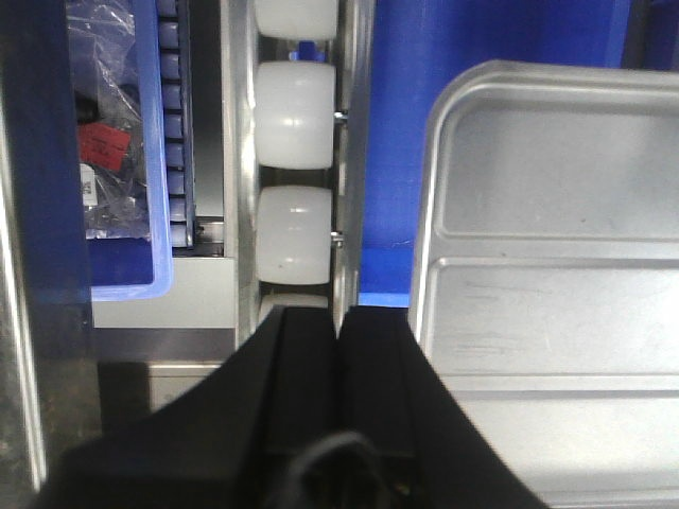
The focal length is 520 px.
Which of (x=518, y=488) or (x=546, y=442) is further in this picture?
(x=546, y=442)

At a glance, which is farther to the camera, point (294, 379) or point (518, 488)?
point (294, 379)

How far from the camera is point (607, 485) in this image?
0.602ft

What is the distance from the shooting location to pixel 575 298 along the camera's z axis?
16.5 cm

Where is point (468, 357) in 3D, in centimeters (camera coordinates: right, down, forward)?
(4.5, 4.0, 16.7)

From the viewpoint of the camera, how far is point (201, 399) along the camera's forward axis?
0.250ft

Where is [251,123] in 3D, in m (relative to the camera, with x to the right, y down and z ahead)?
(-0.024, -0.034, 0.163)

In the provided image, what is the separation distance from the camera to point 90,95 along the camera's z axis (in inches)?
23.28

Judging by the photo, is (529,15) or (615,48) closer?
(615,48)

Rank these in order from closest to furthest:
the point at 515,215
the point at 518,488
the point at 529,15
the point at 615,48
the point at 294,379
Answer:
the point at 518,488, the point at 294,379, the point at 515,215, the point at 615,48, the point at 529,15

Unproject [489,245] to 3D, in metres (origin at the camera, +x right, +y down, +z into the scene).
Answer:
(0.049, 0.004, 0.158)

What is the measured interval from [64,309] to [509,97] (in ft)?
0.487

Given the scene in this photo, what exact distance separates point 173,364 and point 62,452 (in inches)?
2.06

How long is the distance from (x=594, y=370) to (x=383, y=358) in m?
0.113

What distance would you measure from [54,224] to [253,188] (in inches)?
2.38

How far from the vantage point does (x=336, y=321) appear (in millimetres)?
184

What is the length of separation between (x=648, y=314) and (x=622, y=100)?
6.9cm

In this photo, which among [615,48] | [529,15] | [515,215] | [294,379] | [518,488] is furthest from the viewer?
[529,15]

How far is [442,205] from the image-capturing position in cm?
15.5

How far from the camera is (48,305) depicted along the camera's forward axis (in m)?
0.156

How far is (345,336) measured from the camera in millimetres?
101

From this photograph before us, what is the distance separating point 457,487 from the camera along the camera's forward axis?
0.203ft

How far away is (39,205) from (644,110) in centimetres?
17.6
